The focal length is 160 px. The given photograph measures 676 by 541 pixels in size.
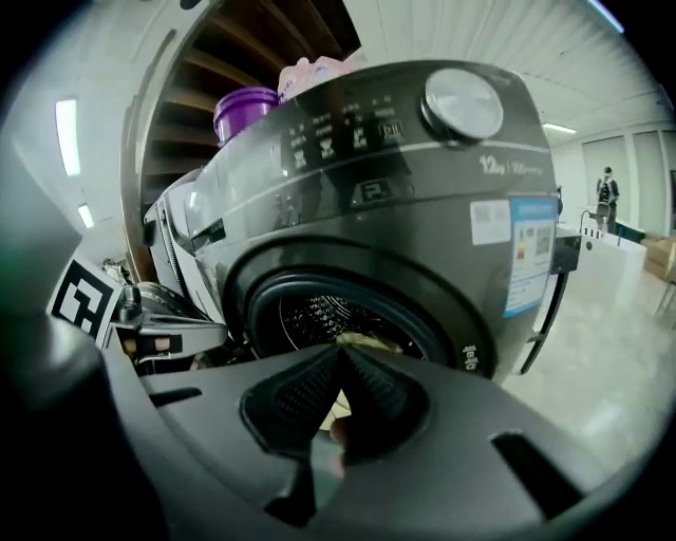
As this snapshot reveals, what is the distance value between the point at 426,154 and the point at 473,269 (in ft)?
0.325

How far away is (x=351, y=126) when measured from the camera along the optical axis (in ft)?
0.342

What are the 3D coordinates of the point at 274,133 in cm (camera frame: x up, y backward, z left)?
(13.4, -12.5, 6.8)

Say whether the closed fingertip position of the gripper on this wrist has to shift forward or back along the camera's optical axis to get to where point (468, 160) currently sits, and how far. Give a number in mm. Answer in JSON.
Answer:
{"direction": "back", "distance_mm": 21}

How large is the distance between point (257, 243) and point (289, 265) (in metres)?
0.050

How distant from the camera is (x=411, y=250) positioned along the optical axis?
125 mm

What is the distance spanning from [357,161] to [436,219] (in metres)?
0.077

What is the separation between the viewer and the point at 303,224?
0.148 m

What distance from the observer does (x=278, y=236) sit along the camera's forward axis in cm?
16.5

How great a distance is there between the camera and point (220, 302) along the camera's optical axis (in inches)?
11.13

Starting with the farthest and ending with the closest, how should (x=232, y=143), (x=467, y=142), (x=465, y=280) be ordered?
(x=232, y=143)
(x=465, y=280)
(x=467, y=142)

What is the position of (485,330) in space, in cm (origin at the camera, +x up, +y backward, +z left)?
(-6.7, -12.8, -15.2)

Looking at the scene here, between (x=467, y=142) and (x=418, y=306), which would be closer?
(x=467, y=142)

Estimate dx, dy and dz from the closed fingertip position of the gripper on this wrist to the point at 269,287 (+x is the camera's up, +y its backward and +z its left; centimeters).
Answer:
(2.4, -10.4, 9.5)

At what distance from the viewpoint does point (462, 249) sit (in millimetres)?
110

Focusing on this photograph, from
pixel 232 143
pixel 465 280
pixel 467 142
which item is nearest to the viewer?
pixel 467 142

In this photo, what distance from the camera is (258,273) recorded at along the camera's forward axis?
206 millimetres

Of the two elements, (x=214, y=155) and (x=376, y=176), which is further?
(x=214, y=155)

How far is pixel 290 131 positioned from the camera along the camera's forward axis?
11.9 cm

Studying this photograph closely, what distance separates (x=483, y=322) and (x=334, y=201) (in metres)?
0.189

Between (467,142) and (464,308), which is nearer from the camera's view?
(467,142)

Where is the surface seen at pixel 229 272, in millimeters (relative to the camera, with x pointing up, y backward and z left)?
(-8, -225, 181)

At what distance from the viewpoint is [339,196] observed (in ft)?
0.421

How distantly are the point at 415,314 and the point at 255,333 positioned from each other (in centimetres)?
28.8

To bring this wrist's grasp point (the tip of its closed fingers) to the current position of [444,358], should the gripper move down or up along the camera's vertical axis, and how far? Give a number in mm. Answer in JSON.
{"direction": "down", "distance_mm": 59}

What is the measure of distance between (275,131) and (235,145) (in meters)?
0.069

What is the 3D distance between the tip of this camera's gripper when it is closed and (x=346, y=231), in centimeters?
9.1
